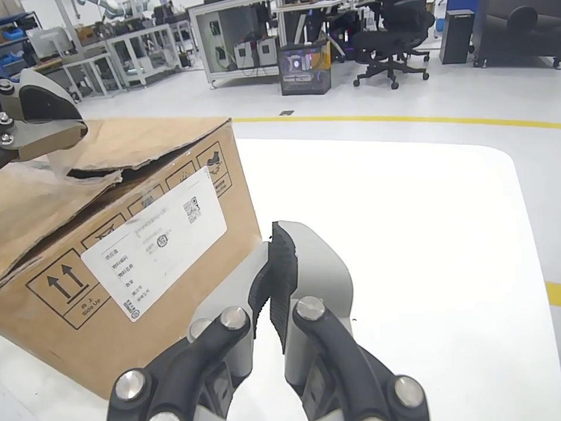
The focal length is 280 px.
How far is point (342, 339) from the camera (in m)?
0.081
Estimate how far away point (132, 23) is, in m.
4.275
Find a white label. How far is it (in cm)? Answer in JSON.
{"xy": [146, 253], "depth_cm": 22.8}
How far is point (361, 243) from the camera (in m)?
0.352
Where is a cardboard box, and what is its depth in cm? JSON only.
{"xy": [13, 253], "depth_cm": 16.7}
